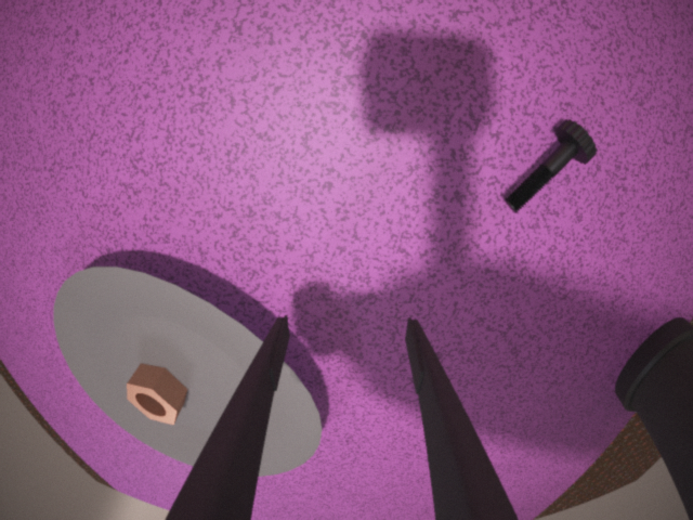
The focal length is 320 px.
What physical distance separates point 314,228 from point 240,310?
0.062m

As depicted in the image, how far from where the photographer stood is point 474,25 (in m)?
0.093

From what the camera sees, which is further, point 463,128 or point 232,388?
point 232,388

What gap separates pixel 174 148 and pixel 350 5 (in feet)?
0.309

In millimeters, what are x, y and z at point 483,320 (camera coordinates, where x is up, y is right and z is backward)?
(-31, 71, -154)

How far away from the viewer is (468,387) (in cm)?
17.8

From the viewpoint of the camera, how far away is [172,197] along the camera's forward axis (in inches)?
5.20

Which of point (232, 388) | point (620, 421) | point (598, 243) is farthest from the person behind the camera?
point (620, 421)

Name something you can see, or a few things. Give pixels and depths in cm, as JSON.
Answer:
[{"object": "plate", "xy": [183, 342], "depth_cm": 16.8}, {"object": "nut", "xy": [159, 389], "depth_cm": 16.8}, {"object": "bolt", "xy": [554, 163], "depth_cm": 10.4}]

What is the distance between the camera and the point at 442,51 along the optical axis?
0.100 meters

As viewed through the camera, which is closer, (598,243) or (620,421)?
(598,243)

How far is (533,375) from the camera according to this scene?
173 mm

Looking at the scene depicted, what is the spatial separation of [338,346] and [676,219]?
0.723 feet

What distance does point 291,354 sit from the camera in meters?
0.171

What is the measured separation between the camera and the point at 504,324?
15.5 centimetres

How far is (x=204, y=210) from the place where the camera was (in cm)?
13.5

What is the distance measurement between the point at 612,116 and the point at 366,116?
0.117 metres

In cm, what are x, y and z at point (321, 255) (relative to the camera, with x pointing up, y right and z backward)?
(0.2, -1.1, -14.2)
